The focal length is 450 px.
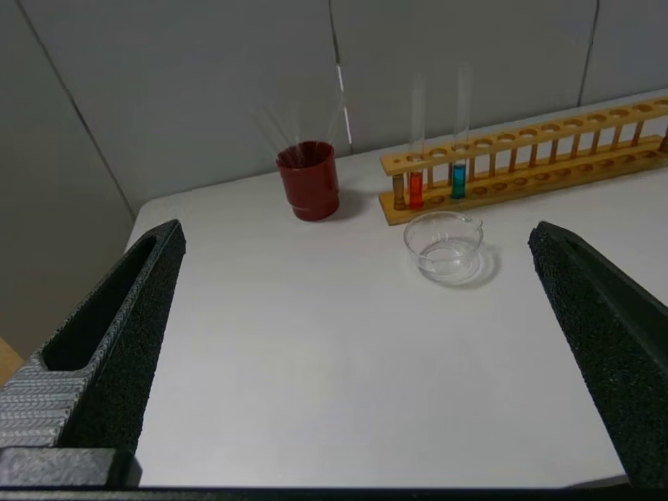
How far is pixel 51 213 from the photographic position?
769 millimetres

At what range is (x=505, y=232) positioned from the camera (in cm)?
55.9

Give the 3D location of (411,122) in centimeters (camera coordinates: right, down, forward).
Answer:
(12.9, -21.4, 75.0)

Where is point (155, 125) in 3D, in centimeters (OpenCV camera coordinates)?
(-28.5, -19.9, 70.4)

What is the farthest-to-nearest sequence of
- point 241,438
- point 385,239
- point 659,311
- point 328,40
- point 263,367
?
point 328,40, point 385,239, point 263,367, point 241,438, point 659,311

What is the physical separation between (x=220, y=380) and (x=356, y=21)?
0.527 meters

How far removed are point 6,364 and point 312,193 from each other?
161.5 centimetres

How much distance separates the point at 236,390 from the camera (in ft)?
1.471

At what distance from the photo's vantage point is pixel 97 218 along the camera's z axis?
0.788 metres

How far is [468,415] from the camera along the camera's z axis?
0.389 metres

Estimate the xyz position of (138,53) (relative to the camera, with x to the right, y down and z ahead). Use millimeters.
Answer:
(-282, -284, 632)

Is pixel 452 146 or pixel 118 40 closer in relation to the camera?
pixel 452 146

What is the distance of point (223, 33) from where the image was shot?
635 mm

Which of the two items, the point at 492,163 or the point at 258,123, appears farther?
the point at 258,123

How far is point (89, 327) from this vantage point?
3.28 inches

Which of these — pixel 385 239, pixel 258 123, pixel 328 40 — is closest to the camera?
pixel 385 239

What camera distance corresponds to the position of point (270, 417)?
0.419 meters

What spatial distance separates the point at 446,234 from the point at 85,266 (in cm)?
68.6

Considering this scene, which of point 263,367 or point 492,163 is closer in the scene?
point 263,367

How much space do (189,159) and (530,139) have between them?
1.718 feet

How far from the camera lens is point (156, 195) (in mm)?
783

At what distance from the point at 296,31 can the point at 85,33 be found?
29.2 centimetres

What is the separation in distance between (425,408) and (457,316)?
0.368 feet
